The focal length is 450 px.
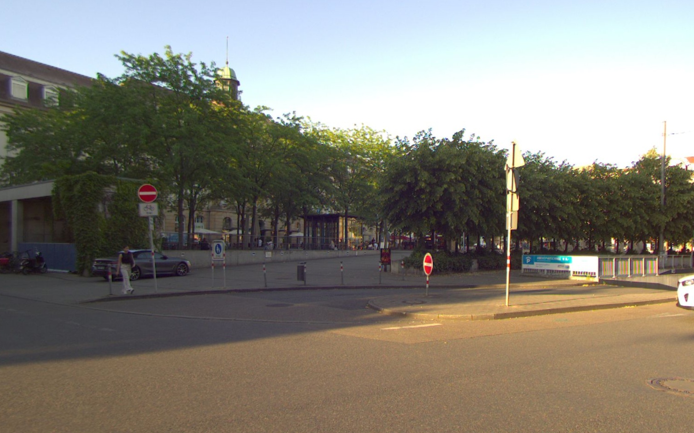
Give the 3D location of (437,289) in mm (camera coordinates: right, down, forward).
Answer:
(3182, 2501, 15951)

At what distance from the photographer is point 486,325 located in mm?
9109

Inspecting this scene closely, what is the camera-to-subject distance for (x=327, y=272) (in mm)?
23185

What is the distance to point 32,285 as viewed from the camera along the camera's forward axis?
17.7m

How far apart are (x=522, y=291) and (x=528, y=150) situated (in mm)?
18384

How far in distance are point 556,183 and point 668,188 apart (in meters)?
11.3

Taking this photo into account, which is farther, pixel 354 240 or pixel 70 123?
pixel 354 240

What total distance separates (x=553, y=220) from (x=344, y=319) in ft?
82.7

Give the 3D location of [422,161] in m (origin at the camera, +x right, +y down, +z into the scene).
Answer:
(3.76, -2.60, 22.72)

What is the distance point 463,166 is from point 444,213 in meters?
2.99

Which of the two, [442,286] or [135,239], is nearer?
[442,286]

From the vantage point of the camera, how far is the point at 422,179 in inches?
871

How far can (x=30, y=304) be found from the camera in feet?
40.0

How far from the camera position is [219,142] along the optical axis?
28082mm

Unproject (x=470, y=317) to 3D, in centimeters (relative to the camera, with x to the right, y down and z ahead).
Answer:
(281, 220, 1022)

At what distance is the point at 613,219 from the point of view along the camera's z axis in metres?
33.9

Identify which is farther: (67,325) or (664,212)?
(664,212)

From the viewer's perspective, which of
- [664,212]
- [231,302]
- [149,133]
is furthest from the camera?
[664,212]

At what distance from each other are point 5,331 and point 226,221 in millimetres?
71933

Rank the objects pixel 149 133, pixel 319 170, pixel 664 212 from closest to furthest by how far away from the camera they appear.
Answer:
pixel 149 133, pixel 664 212, pixel 319 170

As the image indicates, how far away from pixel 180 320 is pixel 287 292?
588 cm

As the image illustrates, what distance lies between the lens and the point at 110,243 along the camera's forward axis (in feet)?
77.7

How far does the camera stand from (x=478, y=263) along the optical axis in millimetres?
26964
